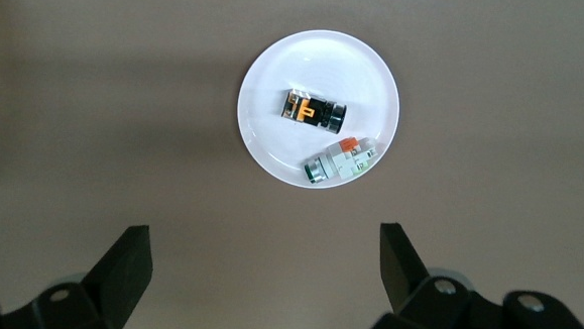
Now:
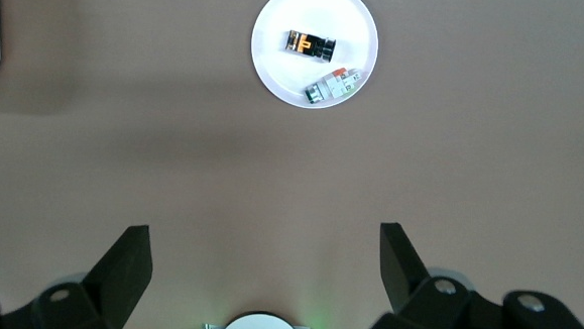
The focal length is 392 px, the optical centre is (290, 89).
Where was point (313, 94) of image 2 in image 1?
[314, 171]
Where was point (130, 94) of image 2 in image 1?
[81, 162]
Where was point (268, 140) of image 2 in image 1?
[256, 223]
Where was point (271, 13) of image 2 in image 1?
[265, 68]
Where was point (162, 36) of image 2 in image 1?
[124, 92]
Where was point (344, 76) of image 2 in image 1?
[355, 151]
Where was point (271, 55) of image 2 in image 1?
[263, 119]
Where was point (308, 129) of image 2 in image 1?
[306, 211]
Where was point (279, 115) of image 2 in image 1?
[271, 193]
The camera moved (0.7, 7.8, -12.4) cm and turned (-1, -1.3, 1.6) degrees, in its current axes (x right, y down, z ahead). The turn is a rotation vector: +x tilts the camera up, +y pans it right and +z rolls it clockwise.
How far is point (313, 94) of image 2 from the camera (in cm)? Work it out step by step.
In image 1: (314, 171)
Lens distortion: small
Without the rotation = (314, 171) rotated by (1, 1.3, -1.6) degrees = (325, 163)
Shift in y = 163 - 94 = 69 px
Pixels from centre = 163 - 89 = 74 px
Depth = (focal length * move down - pixels from centre * move ahead) / shift = (392 * 7.8 - 74 * (-12.4)) / 69 = (3057.6 - (-917.6)) / 69 = 3975.2 / 69 = 57.6 cm
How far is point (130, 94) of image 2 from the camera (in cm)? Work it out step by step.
In image 1: (81, 162)
Lens distortion: small
Without the rotation = (81, 162) rotated by (1, 1.3, -1.6) degrees = (95, 160)
Shift in y = 160 - 94 = 66 px
Pixels from centre = 160 - 89 = 71 px
Depth = (focal length * move down - pixels from centre * move ahead) / shift = (392 * 7.8 - 71 * (-12.4)) / 66 = (3057.6 - (-880.4)) / 66 = 3938 / 66 = 59.7 cm
